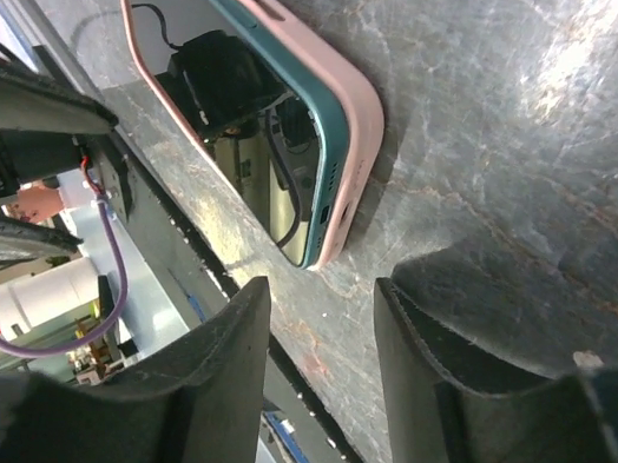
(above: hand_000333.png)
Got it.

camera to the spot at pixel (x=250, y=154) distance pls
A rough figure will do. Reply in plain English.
The camera is separated from the spot at pixel (x=250, y=154) by 16 cm.

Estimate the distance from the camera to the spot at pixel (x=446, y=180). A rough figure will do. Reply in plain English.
The spot at pixel (x=446, y=180) has a depth from the camera of 11 cm.

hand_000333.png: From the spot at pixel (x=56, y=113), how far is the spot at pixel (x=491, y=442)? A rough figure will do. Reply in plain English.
The spot at pixel (x=56, y=113) and the spot at pixel (x=491, y=442) sit about 15 cm from each other.

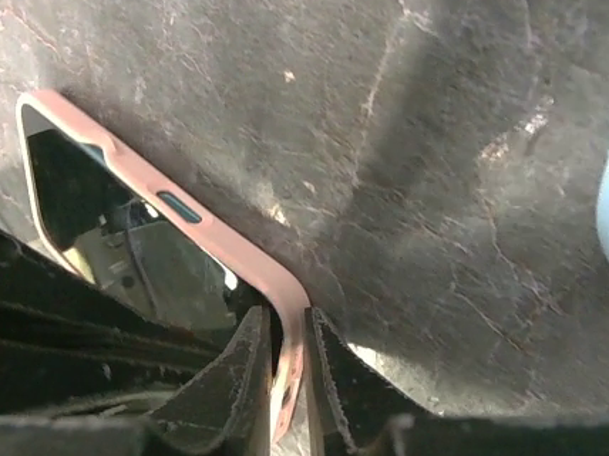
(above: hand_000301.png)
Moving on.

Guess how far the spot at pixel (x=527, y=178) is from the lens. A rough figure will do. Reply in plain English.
The distance between the camera and the spot at pixel (x=527, y=178) comes out to 10 cm.

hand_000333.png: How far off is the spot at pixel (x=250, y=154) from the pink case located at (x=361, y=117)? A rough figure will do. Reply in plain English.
Going straight from the pink case located at (x=361, y=117) to the spot at pixel (x=250, y=154) covers 5 cm.

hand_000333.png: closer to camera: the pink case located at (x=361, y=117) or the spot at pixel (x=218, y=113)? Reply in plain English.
Of the spot at pixel (x=218, y=113) and the pink case located at (x=361, y=117), the one nearer the lens is the pink case located at (x=361, y=117).

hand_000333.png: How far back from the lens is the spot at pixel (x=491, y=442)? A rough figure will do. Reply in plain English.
From the lens, the spot at pixel (x=491, y=442) is about 5 cm away.

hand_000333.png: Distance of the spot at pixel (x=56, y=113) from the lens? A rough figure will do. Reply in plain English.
The scene depth at the spot at pixel (x=56, y=113) is 14 cm.

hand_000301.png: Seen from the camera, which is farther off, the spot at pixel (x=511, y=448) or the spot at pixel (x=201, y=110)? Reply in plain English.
When the spot at pixel (x=511, y=448) and the spot at pixel (x=201, y=110) are compared by camera distance, the farther is the spot at pixel (x=201, y=110).

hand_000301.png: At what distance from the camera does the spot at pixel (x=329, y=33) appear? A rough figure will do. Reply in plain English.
The spot at pixel (x=329, y=33) lies at roughly 11 cm from the camera.

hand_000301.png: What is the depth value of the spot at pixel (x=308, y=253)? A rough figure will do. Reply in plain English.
The distance between the lens and the spot at pixel (x=308, y=253) is 14 cm.

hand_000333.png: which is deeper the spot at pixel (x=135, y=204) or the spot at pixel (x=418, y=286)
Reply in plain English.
Comparing the spot at pixel (x=418, y=286) and the spot at pixel (x=135, y=204), the more distant object is the spot at pixel (x=135, y=204).

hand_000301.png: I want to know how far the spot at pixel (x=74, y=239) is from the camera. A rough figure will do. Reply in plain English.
The picture puts the spot at pixel (x=74, y=239) at a depth of 22 cm.

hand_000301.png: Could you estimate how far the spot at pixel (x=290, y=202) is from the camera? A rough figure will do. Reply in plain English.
The spot at pixel (x=290, y=202) sits 14 cm from the camera.

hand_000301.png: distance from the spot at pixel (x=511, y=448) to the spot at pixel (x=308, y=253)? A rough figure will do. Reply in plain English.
The real-world distance between the spot at pixel (x=511, y=448) and the spot at pixel (x=308, y=253) is approximately 11 cm.

